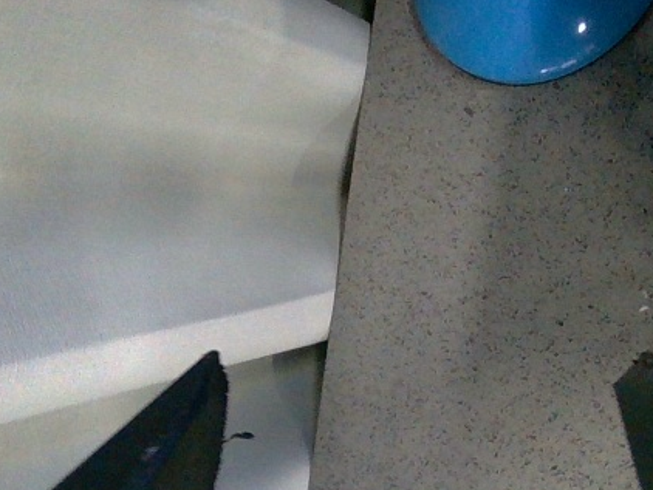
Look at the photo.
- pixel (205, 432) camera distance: 9.1 centimeters
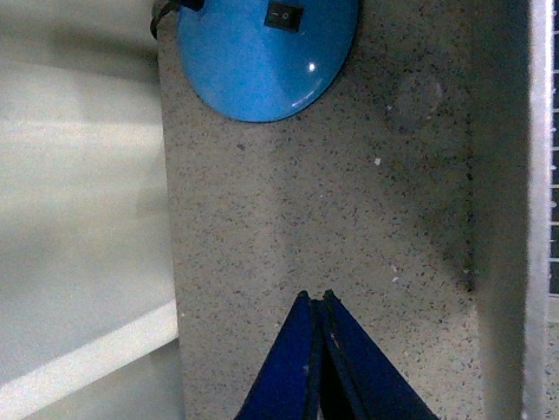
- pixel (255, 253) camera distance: 34.6 centimeters
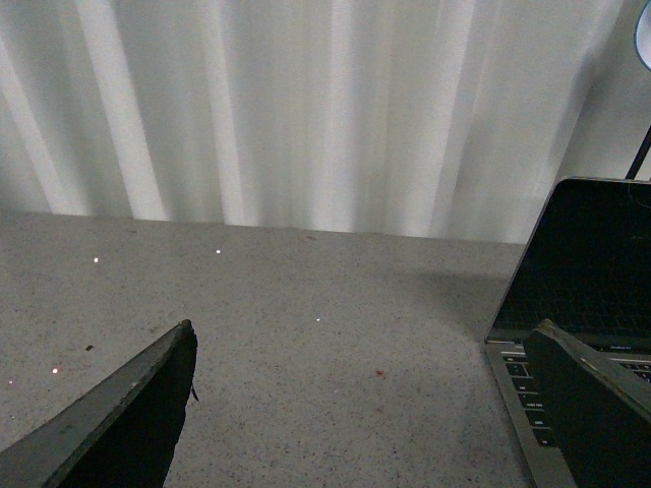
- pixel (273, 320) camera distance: 46.9 centimeters
